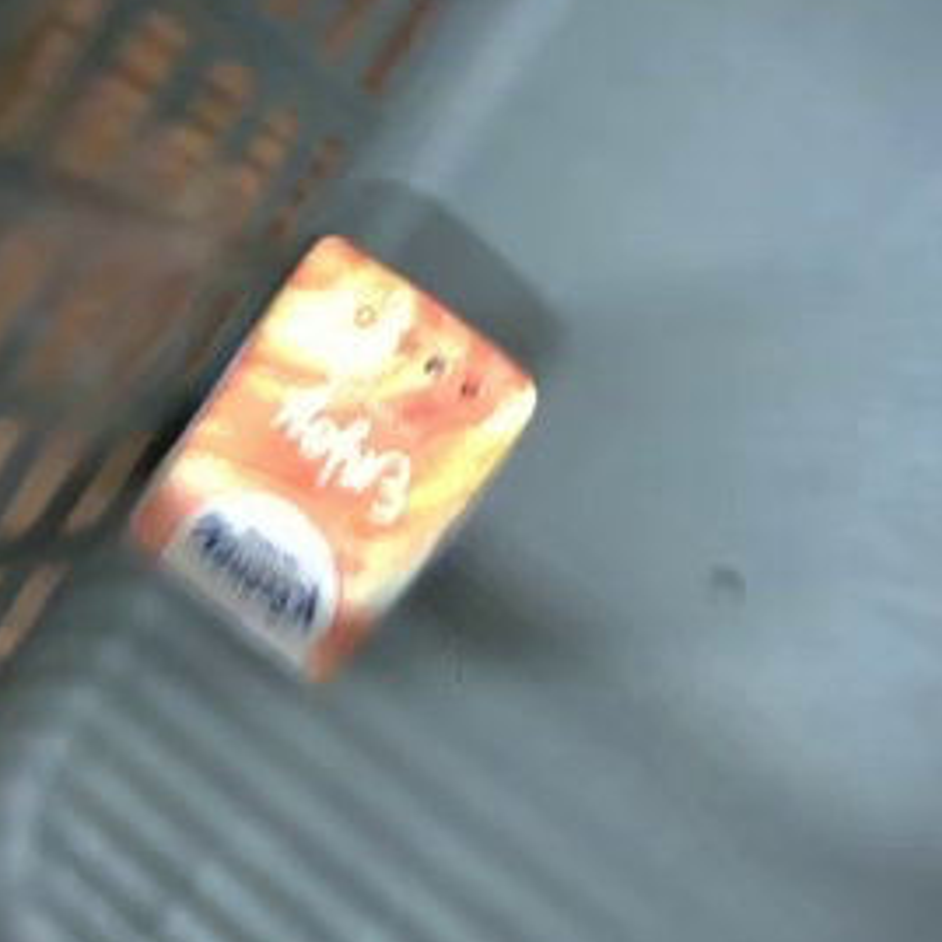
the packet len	3 inches.
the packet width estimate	2 inches.
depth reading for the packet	9 inches.
